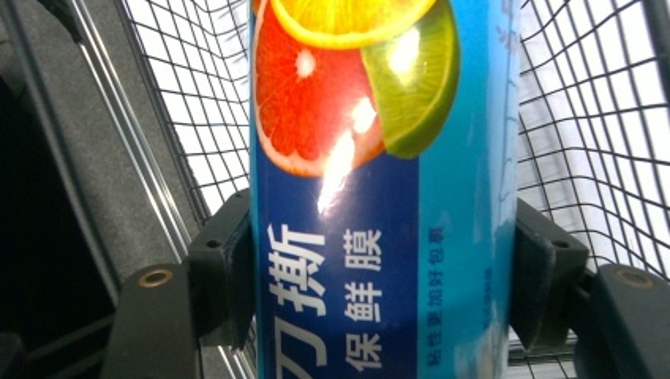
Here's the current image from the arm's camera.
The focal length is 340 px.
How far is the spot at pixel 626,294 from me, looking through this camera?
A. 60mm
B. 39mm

A

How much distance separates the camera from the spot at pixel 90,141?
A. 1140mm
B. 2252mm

A

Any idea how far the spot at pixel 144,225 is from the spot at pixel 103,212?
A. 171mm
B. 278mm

A

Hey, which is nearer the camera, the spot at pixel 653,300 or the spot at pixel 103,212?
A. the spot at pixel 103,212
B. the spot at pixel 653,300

B

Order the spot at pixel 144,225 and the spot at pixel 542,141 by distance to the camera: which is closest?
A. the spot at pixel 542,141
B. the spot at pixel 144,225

A

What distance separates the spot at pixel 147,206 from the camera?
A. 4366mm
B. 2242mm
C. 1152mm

C

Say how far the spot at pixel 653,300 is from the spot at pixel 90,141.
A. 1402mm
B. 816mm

A

